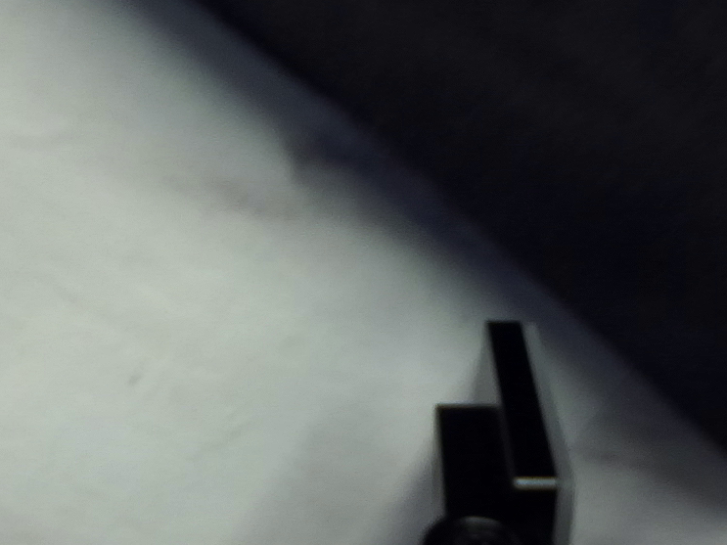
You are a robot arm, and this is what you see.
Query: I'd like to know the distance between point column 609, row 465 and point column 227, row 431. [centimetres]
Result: 6.7 centimeters.
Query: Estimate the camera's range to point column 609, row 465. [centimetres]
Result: 17.8 centimeters.
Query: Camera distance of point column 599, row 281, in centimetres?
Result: 15.7 centimeters.
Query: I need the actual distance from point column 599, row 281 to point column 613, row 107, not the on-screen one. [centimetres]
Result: 2.6 centimeters.
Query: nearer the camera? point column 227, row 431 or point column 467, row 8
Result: Point column 467, row 8.
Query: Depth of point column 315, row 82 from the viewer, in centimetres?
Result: 15.0 centimeters.
